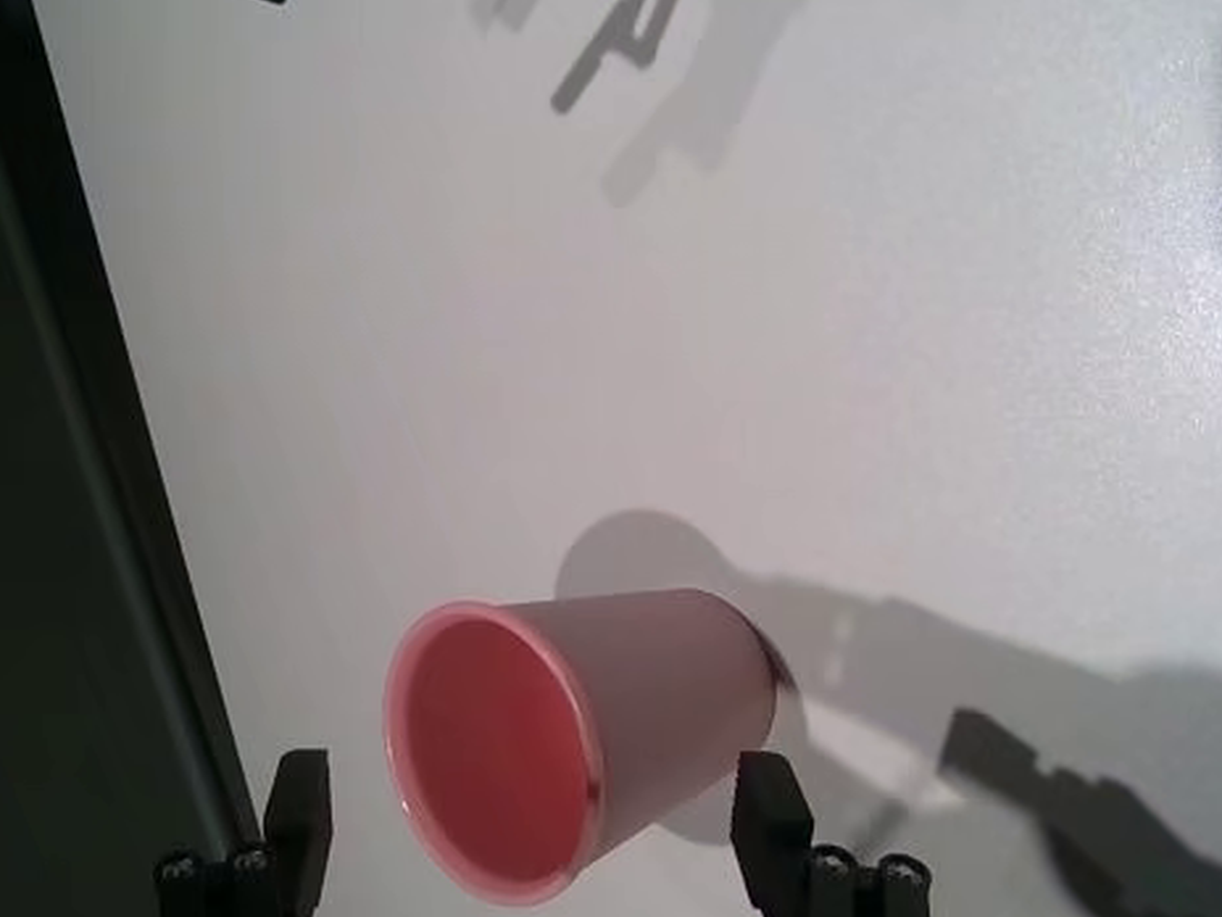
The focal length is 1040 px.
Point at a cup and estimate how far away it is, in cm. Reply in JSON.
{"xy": [601, 739], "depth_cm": 20.6}
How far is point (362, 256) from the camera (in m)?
0.38
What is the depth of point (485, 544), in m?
0.34
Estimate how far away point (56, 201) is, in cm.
110.8
